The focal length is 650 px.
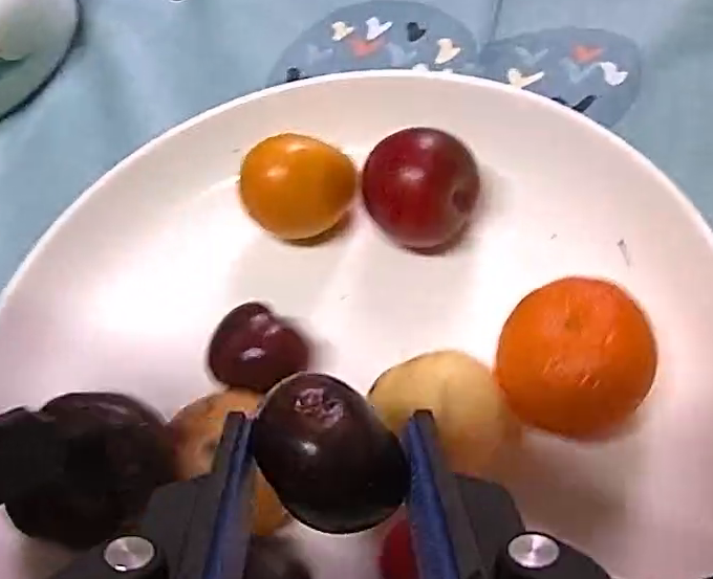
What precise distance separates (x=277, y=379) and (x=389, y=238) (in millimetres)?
62

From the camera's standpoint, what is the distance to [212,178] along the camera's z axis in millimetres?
244

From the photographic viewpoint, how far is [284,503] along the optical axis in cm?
11.5

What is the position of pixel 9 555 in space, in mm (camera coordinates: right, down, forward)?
(-110, 87, 173)

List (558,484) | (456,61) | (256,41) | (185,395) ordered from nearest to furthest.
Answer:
(558,484) < (185,395) < (456,61) < (256,41)

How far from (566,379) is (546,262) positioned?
0.195 feet

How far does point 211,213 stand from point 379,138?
7.0cm

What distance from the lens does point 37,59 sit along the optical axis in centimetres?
31.9

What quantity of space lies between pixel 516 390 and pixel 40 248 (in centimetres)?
17.7

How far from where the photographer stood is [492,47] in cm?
26.9

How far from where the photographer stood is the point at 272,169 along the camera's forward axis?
0.691ft

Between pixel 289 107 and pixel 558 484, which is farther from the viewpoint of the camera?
pixel 289 107

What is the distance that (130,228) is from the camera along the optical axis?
23.8cm

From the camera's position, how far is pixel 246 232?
0.240 metres

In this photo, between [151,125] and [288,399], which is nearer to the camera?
[288,399]

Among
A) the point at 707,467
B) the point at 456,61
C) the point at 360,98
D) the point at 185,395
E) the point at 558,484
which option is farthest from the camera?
the point at 456,61

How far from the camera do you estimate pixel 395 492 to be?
11.3cm

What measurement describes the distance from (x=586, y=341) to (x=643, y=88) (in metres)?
0.139

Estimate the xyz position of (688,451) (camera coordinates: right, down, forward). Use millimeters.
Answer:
(90, 44, 154)

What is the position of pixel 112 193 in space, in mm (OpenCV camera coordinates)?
(-94, -37, 235)

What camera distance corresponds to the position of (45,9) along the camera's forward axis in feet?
1.033

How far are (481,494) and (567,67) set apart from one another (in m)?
0.215

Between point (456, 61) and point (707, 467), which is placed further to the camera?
point (456, 61)
